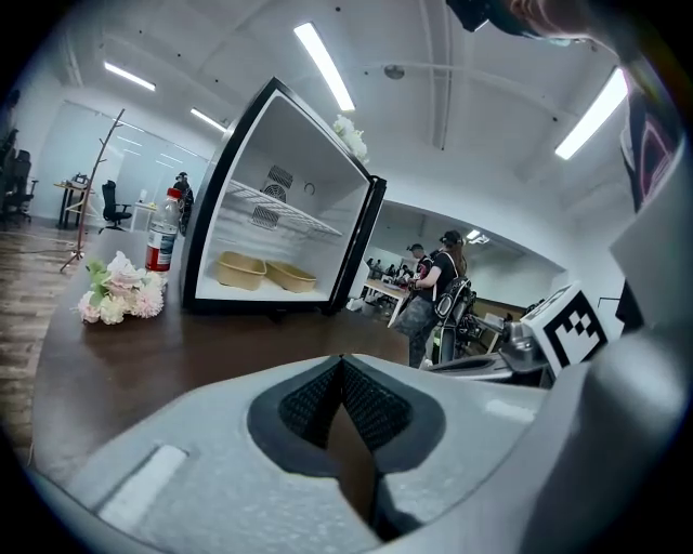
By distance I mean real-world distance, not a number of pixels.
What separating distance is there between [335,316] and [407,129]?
11.650 ft

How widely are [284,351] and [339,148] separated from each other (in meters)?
0.49

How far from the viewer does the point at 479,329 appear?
8.529ft

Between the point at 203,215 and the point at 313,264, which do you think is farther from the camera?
the point at 313,264

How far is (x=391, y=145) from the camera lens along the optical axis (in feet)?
8.04

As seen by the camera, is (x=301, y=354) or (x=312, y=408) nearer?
(x=312, y=408)

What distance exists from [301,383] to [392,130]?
3.76m

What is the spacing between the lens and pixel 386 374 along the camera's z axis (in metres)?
0.07

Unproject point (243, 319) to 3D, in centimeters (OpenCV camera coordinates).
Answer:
(-22.2, 9.9, 32.2)

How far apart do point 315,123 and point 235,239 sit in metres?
0.38

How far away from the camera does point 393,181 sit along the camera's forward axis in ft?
8.14

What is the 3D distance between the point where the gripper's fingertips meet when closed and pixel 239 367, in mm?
201

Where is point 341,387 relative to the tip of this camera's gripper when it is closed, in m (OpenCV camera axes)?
(-0.009, 0.022, -0.014)

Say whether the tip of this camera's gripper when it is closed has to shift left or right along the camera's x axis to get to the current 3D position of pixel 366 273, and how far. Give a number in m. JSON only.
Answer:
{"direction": "right", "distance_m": 0.073}

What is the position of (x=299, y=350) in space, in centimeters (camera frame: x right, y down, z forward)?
(-8.7, 14.9, 30.1)

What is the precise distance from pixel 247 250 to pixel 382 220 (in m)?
4.06

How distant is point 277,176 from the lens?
463 millimetres

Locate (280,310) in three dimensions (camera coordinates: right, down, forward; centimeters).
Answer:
(-16.0, 9.0, 39.9)

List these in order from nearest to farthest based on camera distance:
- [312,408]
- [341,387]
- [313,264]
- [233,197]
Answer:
1. [312,408]
2. [341,387]
3. [233,197]
4. [313,264]

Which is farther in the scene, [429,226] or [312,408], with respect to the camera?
[429,226]

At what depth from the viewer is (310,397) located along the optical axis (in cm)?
6.8

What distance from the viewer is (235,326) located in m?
0.29

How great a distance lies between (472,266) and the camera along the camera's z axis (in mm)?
3902

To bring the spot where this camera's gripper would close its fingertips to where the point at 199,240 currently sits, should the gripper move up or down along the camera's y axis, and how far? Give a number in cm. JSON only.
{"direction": "up", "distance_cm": 11.0}

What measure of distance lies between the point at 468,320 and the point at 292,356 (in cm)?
355.1

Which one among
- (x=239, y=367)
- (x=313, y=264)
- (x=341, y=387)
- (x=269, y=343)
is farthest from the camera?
(x=313, y=264)

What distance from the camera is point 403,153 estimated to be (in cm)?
239.2
